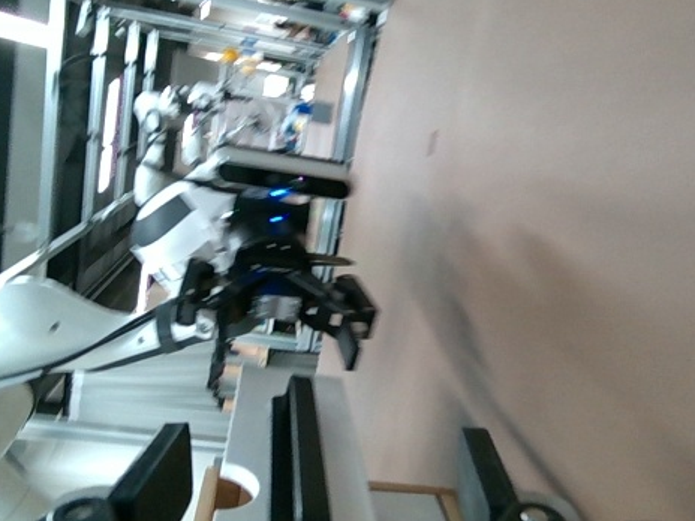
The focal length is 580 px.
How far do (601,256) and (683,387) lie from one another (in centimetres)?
9.2

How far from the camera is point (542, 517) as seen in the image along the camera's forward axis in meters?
0.109

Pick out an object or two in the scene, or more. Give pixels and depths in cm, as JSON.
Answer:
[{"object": "handle", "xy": [300, 476], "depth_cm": 17.4}]

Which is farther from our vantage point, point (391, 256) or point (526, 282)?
point (391, 256)

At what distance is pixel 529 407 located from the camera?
0.368 meters

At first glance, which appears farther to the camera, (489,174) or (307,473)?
(489,174)

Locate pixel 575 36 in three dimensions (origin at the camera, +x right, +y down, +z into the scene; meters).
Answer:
(0.153, -0.149, 0.375)

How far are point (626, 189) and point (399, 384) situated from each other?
1.481 feet

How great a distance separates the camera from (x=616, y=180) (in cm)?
30.5

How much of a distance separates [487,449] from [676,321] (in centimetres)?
15.4

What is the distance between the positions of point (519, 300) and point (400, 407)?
310mm

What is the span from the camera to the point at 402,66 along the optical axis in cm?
94.0

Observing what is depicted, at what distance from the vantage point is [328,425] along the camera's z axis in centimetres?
22.4

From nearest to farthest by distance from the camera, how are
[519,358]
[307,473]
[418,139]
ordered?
[307,473]
[519,358]
[418,139]

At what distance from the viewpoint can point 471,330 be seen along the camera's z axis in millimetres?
491

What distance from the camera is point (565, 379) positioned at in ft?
1.086

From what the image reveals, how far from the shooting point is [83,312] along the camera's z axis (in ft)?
1.951

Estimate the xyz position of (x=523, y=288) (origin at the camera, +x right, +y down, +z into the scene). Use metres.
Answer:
(0.123, 0.019, 0.403)
